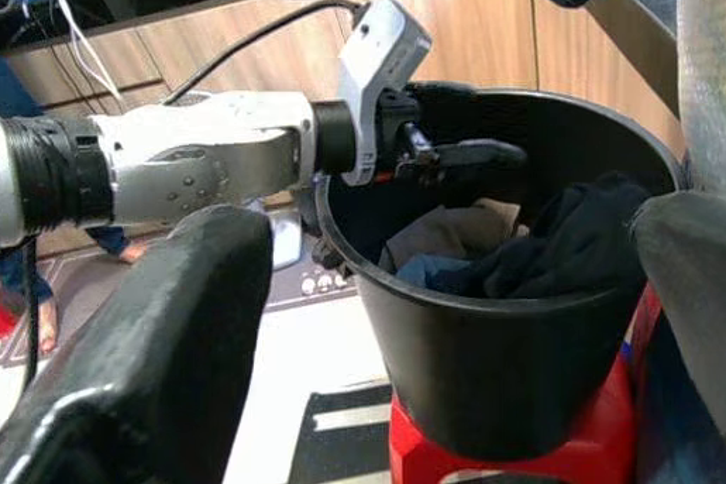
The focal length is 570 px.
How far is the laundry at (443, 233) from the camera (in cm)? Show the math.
Actual size: about 13.2 cm
Edges: (386, 243), (514, 223)
Apparent size = sqrt((514 - 386)^2 + (243 - 223)^2) = 130 px
Depth = focal length * actual size / apparent size = 570 * 13.2 / 130 = 57.9 cm
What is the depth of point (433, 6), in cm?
128.9
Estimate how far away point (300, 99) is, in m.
0.327
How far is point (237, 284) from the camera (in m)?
0.079
